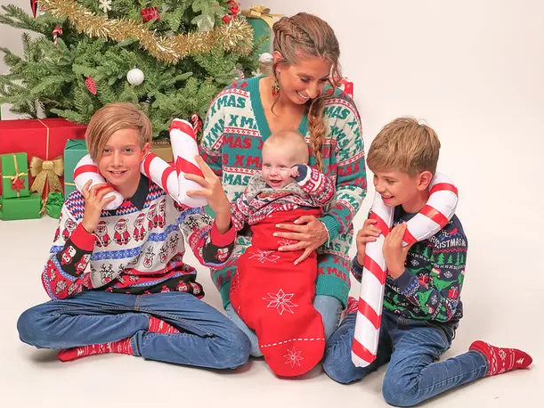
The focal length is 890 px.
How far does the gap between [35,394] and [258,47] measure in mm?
2736

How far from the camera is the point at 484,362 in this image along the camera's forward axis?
3124 mm

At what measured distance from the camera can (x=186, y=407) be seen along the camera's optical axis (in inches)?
115

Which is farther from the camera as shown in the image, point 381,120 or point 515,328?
point 381,120

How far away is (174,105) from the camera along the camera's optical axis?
4.78 meters

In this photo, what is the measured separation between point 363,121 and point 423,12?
1.07 metres

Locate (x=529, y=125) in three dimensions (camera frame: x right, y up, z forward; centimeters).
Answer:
(179, 55, 618)

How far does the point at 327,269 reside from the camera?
338 centimetres

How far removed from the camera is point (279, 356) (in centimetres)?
310

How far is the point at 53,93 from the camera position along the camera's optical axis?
192 inches

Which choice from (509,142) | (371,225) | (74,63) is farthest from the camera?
(509,142)

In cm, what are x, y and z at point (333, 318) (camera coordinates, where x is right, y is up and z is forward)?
(23, -42, 328)

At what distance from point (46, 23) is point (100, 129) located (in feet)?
6.53

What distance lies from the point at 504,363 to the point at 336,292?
0.65 meters

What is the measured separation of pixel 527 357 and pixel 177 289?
1316mm

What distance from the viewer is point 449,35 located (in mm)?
6605

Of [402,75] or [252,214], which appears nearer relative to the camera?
[252,214]

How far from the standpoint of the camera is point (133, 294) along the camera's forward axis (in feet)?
10.9

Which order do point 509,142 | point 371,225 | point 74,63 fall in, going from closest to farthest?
1. point 371,225
2. point 74,63
3. point 509,142

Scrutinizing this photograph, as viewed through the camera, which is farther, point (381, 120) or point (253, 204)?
point (381, 120)

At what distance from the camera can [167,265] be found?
3366 millimetres

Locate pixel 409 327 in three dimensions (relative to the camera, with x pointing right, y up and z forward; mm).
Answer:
(488, -439, 3166)

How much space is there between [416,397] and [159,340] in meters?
0.93
